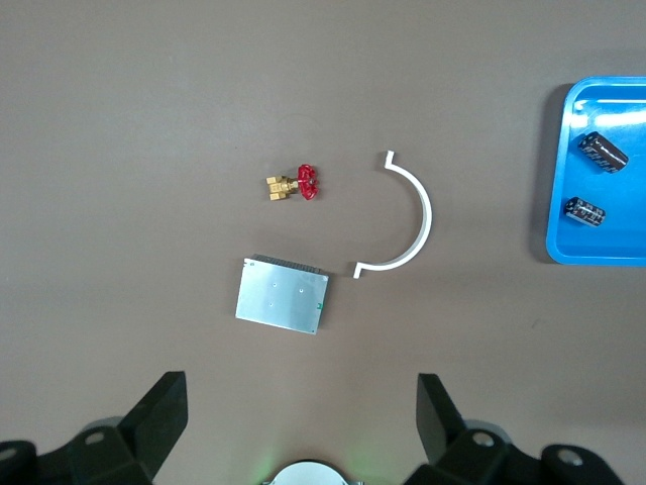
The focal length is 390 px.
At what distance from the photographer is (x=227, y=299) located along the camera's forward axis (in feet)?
2.119

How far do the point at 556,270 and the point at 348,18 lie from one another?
49.3cm

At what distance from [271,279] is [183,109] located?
11.36 inches

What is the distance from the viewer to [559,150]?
1.794 ft

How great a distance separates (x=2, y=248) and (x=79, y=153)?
21.4 centimetres

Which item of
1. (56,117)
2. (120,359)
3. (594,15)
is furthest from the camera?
(120,359)

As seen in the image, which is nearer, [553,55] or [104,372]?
[553,55]

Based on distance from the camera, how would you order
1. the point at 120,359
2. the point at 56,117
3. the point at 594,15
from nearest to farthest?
1. the point at 594,15
2. the point at 56,117
3. the point at 120,359

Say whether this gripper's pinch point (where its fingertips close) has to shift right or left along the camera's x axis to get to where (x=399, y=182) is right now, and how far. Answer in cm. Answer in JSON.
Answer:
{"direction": "right", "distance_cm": 12.1}

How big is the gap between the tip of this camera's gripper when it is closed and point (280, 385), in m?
0.542

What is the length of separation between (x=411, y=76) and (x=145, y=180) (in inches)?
17.07

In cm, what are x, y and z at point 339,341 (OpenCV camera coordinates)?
(2.2, 15.6, 65.1)

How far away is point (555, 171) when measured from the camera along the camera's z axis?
55.3 cm

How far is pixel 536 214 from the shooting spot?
59.6 cm

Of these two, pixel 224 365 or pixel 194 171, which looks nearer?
pixel 194 171

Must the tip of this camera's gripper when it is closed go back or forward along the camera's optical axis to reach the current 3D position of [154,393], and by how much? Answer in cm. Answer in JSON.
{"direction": "back", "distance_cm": 3.3}

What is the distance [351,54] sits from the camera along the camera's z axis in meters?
0.561

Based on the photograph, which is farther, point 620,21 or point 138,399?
point 138,399

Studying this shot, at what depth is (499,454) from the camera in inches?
3.88

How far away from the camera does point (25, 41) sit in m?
0.576

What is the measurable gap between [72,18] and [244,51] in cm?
25.7

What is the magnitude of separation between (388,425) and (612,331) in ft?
1.308

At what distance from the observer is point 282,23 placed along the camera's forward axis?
55.7 centimetres

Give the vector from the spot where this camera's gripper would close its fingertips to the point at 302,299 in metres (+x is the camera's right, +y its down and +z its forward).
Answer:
(-0.026, 0.019, 0.437)

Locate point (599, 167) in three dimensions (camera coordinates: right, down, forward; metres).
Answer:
(0.405, -0.118, 0.575)

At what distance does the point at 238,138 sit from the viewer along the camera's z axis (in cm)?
59.3

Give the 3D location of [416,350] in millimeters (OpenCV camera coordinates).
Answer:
(149, 171, 648)
